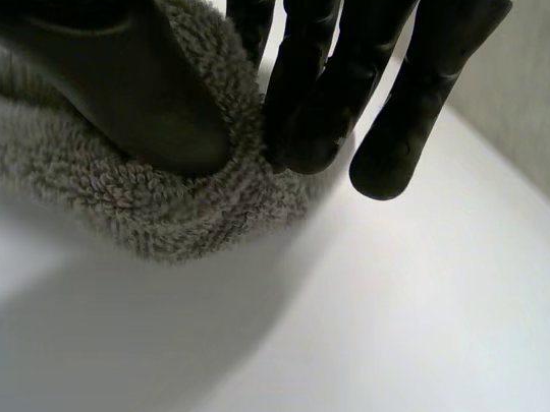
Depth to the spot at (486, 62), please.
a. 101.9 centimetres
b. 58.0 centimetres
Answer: b
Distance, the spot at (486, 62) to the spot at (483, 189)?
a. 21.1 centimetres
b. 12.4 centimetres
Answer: a
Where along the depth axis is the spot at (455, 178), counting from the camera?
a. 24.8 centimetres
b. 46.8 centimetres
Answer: b
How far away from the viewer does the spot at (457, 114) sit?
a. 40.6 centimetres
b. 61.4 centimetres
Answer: b
